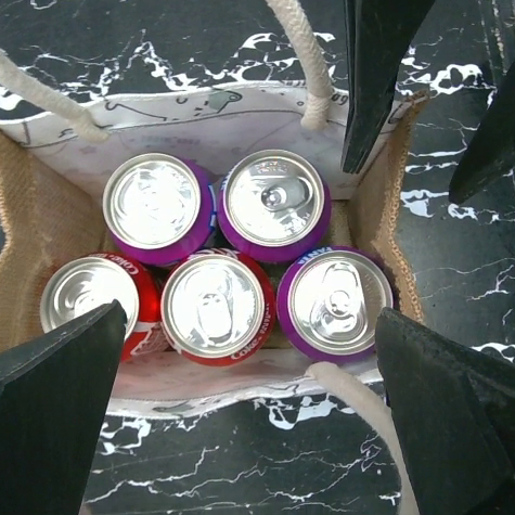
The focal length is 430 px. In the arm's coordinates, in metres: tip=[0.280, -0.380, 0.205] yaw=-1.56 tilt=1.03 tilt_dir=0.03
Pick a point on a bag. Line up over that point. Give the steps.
Bag: pixel (54, 159)
Going straight down, the gripper lands at: (254, 321)
Gap right in the image ≈ -0.111 m
Gap up in the image ≈ 0.089 m
Image right, in the arm's axes = (cos(yaw), sin(yaw)) = (cos(-1.56), sin(-1.56)) = (0.011, -1.000)
Image up, in the arm's axes = (-sin(yaw), cos(yaw)) = (1.000, 0.011)
Move = gap right · image right + gap up · image up = -0.111 · (0.011, -1.000) + 0.089 · (1.000, 0.011) = (0.088, 0.112) m
Target = tip + move = (0.280, -0.380) + (0.088, 0.112) = (0.368, -0.268) m
Distance to move = √(0.088² + 0.112²) = 0.142 m
Lined up before the move (within 0.02 m)? 0.142 ≥ 0.02, so no
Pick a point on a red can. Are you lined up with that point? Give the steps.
Red can: pixel (218, 298)
Going straight down, the gripper lands at: (254, 321)
Gap right in the image ≈ -0.019 m
Gap up in the image ≈ 0.012 m
Image right, in the arm's axes = (cos(yaw), sin(yaw)) = (cos(-1.56), sin(-1.56)) = (0.011, -1.000)
Image up, in the arm's axes = (-sin(yaw), cos(yaw)) = (1.000, 0.011)
Move = gap right · image right + gap up · image up = -0.019 · (0.011, -1.000) + 0.012 · (1.000, 0.011) = (0.012, 0.019) m
Target = tip + move = (0.280, -0.380) + (0.012, 0.019) = (0.292, -0.361) m
Distance to move = √(0.012² + 0.019²) = 0.022 m
Lined up (within 0.02 m)? 0.022 ≥ 0.02, so no
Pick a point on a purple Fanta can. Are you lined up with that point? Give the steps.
Purple Fanta can: pixel (159, 208)
Going straight down, the gripper lands at: (254, 321)
Gap right in the image ≈ -0.051 m
Gap up in the image ≈ 0.062 m
Image right, in the arm's axes = (cos(yaw), sin(yaw)) = (cos(-1.56), sin(-1.56)) = (0.011, -1.000)
Image up, in the arm's axes = (-sin(yaw), cos(yaw)) = (1.000, 0.011)
Move = gap right · image right + gap up · image up = -0.051 · (0.011, -1.000) + 0.062 · (1.000, 0.011) = (0.061, 0.052) m
Target = tip + move = (0.280, -0.380) + (0.061, 0.052) = (0.341, -0.328) m
Distance to move = √(0.061² + 0.052²) = 0.080 m
Lined up (within 0.02 m)? 0.080 ≥ 0.02, so no
